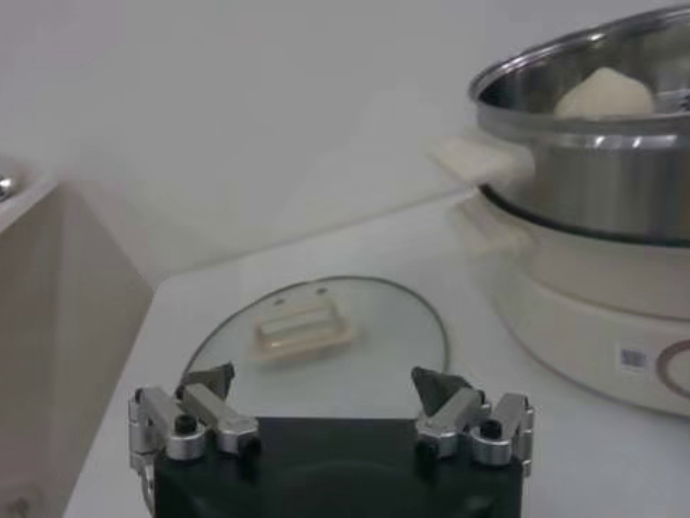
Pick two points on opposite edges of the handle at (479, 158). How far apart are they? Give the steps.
Actual size: about 6.7 cm
Edge pixels: (435, 158), (532, 158)
Size in the image = 532 - 435 = 97 px
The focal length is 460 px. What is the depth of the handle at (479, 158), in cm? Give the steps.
Depth = focal length * actual size / size in the image = 460 * 6.7 / 97 = 31.8 cm
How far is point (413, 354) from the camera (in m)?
0.447
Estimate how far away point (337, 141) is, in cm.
65.7
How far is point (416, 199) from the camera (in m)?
0.708
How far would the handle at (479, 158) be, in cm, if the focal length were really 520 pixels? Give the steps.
Depth = focal length * actual size / size in the image = 520 * 6.7 / 97 = 35.9 cm
